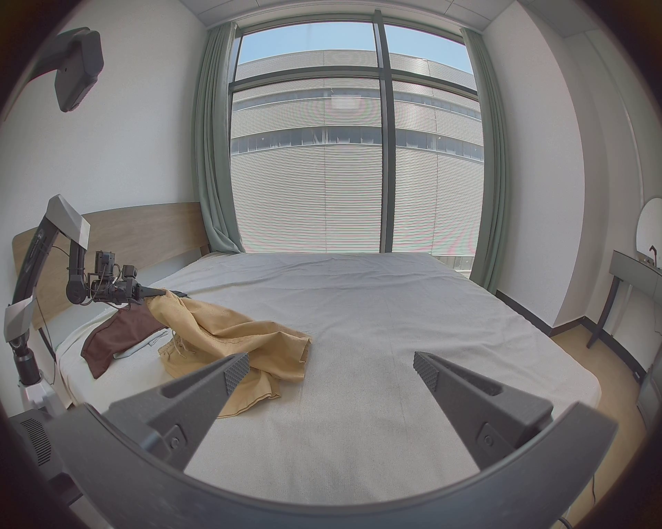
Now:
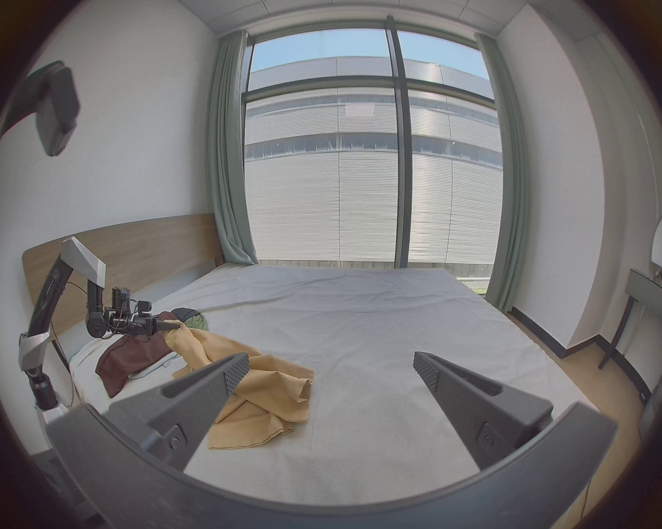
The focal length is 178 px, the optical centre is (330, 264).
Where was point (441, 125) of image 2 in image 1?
[427, 120]
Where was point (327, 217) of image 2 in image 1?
[313, 206]
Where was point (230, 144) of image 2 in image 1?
[219, 134]
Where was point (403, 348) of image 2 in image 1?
[390, 318]
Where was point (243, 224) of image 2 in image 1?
[230, 213]
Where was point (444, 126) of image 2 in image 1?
[430, 121]
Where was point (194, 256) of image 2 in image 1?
[180, 244]
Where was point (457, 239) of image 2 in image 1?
[440, 228]
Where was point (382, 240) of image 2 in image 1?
[367, 232]
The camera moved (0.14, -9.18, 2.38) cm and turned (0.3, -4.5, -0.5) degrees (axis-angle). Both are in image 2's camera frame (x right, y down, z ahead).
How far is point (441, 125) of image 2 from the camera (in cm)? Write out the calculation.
Same point in image 1: (427, 120)
Lens distortion: too large to triangulate
Estimated depth ≈ 110.1 cm
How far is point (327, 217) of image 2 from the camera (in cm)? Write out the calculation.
Same point in image 1: (313, 206)
Lens distortion: small
With the camera's turn undone = (313, 206) rotated by (-0.3, 4.5, 0.5) degrees = (328, 207)
Parallax in y = 207 - 217 = -10 px
Pixels from centre = 207 - 264 = -57 px
Depth = (focal length * move down - pixels from centre * move ahead) / parallax = (178 * (-9.18) - (-57) * 2.38) / (-10) = (-1634.04 - (-135.66)) / (-10) = -1498.38 / (-10) = 149.8 cm
